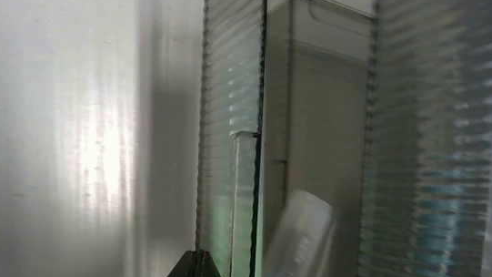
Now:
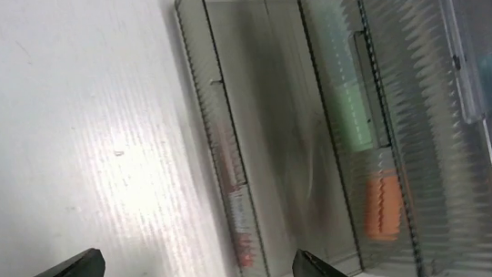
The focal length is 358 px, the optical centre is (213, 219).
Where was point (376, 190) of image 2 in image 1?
out of view
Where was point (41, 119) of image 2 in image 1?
out of view
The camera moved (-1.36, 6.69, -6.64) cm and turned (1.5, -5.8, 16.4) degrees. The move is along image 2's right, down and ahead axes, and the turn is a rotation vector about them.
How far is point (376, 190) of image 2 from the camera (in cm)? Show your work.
In image 1: out of view, so can't triangulate
Depth by eye ~ 22.6 cm
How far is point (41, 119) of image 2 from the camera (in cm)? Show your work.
In image 1: out of view, so can't triangulate
Depth by eye ~ 24.3 cm
